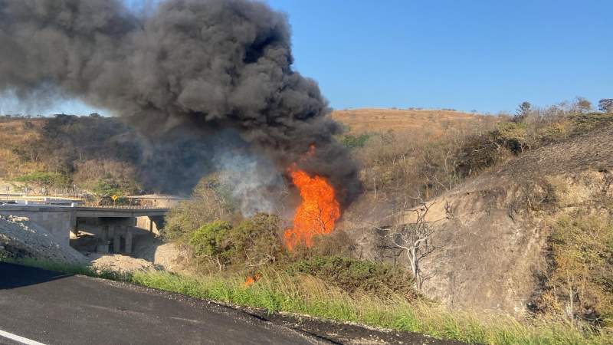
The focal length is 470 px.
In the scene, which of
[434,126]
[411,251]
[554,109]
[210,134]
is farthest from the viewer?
[434,126]

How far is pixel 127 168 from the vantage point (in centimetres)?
6838

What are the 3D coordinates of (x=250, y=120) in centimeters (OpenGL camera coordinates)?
(-231, 212, -1908)

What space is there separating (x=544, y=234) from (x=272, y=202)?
1189cm

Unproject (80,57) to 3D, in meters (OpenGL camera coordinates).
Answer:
(-8.78, 4.47, -18.03)

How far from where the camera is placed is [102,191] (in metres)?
56.7

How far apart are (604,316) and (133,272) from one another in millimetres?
10315

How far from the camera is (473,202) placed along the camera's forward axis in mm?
22172

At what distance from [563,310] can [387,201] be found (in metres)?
16.6

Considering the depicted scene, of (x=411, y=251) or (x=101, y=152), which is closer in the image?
(x=411, y=251)

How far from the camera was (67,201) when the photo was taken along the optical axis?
127ft

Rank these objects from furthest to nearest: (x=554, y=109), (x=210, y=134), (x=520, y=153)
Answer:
(x=554, y=109)
(x=520, y=153)
(x=210, y=134)

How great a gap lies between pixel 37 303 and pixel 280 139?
1391cm

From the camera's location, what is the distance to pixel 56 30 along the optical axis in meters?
17.9

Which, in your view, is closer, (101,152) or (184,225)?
(184,225)

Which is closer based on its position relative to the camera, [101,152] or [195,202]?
[195,202]

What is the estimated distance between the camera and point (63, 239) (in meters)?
33.7

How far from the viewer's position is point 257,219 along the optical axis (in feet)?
56.2

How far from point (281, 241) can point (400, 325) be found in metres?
9.78

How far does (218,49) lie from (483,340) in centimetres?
1495

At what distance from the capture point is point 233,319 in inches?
235

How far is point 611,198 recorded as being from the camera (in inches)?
680

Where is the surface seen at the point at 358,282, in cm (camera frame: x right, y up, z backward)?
(96, -201, -850)
